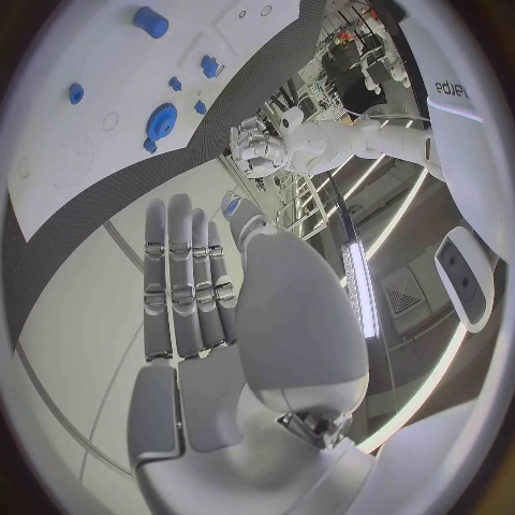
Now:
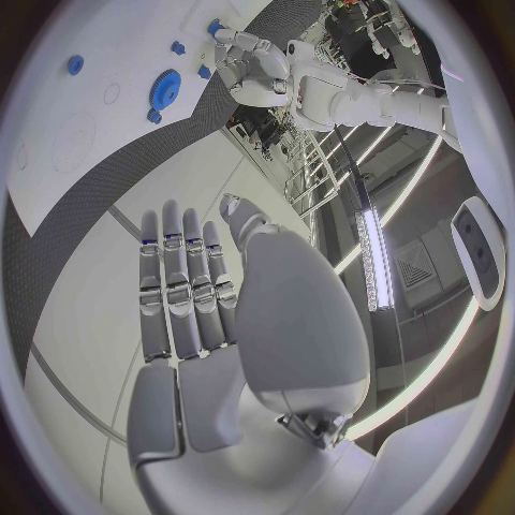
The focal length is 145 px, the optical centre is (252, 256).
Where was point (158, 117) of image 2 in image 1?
[153, 147]
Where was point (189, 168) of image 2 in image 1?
[183, 193]
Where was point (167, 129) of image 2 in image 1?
[163, 157]
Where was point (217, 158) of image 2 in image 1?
[211, 185]
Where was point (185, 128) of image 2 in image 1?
[180, 157]
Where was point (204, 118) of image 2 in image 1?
[198, 149]
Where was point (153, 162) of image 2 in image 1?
[148, 186]
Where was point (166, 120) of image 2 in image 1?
[162, 149]
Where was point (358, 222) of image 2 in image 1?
[344, 255]
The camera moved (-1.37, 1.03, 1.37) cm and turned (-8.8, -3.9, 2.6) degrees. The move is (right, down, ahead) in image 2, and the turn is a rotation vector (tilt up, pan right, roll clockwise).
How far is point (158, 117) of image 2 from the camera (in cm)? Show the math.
In image 1: (153, 147)
Lens distortion: too large to triangulate
Depth by eye: about 17.7 cm
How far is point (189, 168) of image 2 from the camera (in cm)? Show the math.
In image 1: (183, 193)
Lens distortion: too large to triangulate
Depth by eye: about 104.8 cm
